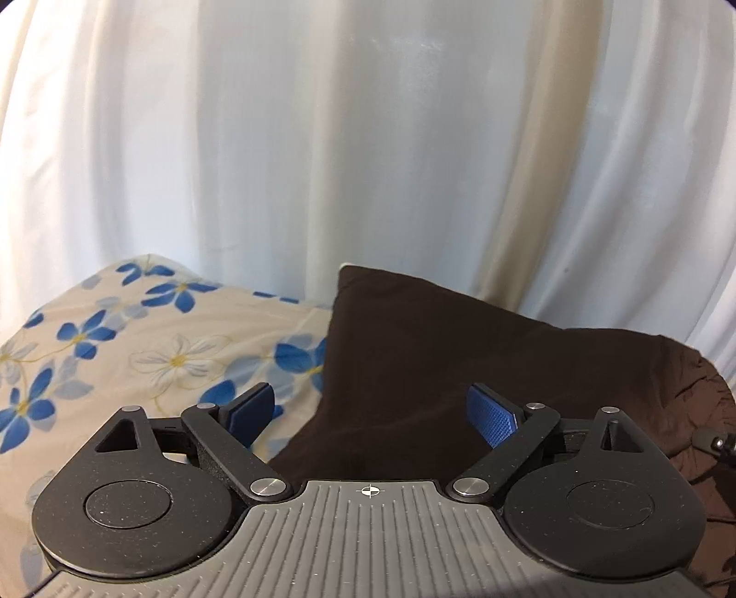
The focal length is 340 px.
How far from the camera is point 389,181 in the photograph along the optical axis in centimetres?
38.2

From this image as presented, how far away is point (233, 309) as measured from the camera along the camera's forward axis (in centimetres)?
38.7

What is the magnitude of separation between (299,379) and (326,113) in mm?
278

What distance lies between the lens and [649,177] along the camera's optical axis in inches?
12.01

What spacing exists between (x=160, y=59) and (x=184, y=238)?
0.272 m

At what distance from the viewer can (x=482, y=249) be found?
16.24 inches

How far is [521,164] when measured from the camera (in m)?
0.337

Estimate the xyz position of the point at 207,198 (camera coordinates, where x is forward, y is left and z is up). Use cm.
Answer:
(42.7, 22.6, 14.6)

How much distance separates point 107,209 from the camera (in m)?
0.425

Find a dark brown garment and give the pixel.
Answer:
[460,364]

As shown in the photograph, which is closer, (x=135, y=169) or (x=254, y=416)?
(x=254, y=416)

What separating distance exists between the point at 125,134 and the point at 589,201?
2.039 feet

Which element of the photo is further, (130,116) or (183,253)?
(183,253)

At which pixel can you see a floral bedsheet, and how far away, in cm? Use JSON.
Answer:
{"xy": [138, 350], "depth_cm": 30.4}

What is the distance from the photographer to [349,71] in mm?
305

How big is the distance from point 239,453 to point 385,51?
372mm

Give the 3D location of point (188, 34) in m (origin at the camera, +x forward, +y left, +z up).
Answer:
(0.269, 0.213, 0.316)

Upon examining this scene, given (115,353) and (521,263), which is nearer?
(115,353)

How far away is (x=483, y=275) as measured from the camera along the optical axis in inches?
16.88
